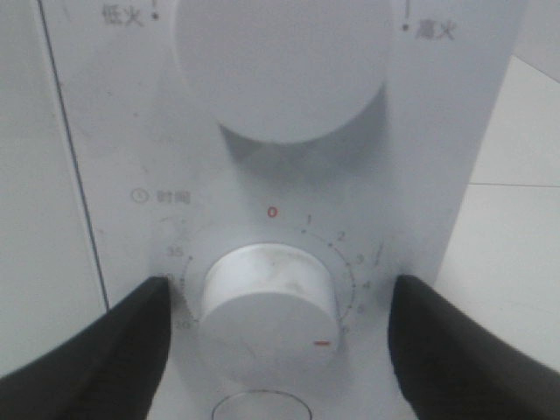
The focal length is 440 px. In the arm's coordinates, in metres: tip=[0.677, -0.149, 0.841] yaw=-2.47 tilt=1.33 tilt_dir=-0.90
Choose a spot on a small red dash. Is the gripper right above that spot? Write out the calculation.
Small red dash: at (321, 343)
Where the gripper would land: (281, 306)
Gap right in the image ≈ 0.010 m
Gap up in the image ≈ -0.011 m
Image right, in the arm's axes = (cos(yaw), sin(yaw)) = (cos(-2.47), sin(-2.47)) = (-0.783, -0.622)
Image up, in the arm's axes = (-sin(yaw), cos(yaw)) = (0.622, -0.783)
Move = gap right × image right + gap up × image up = 0.010 × (-0.783, -0.622) + (-0.011) × (0.622, -0.783) = (-0.015, 0.002) m
Goal = tip + move = (0.677, -0.149) + (-0.015, 0.002) = (0.662, -0.147) m
Distance to move = √((-0.015)² + 0.002²) = 0.015 m
Lined up (within 0.02 m)? 0.015 < 0.02, so yes
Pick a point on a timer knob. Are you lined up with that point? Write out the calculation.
Timer knob: at (269, 301)
Where the gripper would land: (281, 306)
Gap right in the image ≈ -0.003 m
Gap up in the image ≈ -0.010 m
Image right, in the arm's axes = (cos(yaw), sin(yaw)) = (cos(-2.47), sin(-2.47)) = (-0.783, -0.622)
Image up, in the arm's axes = (-sin(yaw), cos(yaw)) = (0.622, -0.783)
Move = gap right × image right + gap up × image up = -0.003 × (-0.783, -0.622) + (-0.010) × (0.622, -0.783) = (-0.004, 0.010) m
Goal = tip + move = (0.677, -0.149) + (-0.004, 0.010) = (0.673, -0.139) m
Distance to move = √((-0.004)² + 0.010²) = 0.011 m
Lined up (within 0.02 m)? 0.011 < 0.02, so yes
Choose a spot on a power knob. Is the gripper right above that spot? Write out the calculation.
Power knob: at (280, 69)
Where the gripper would land: (281, 306)
Gap right in the image ≈ -0.002 m
Gap up in the image ≈ -0.004 m
Image right, in the arm's axes = (cos(yaw), sin(yaw)) = (cos(-2.47), sin(-2.47)) = (-0.783, -0.622)
Image up, in the arm's axes = (-sin(yaw), cos(yaw)) = (0.622, -0.783)
Move = gap right × image right + gap up × image up = -0.002 × (-0.783, -0.622) + (-0.004) × (0.622, -0.783) = (-0.001, 0.004) m
Goal = tip + move = (0.677, -0.149) + (-0.001, 0.004) = (0.676, -0.145) m
Distance to move = √((-0.001)² + 0.004²) = 0.004 m
Lined up (within 0.02 m)? 0.004 < 0.02, so yes
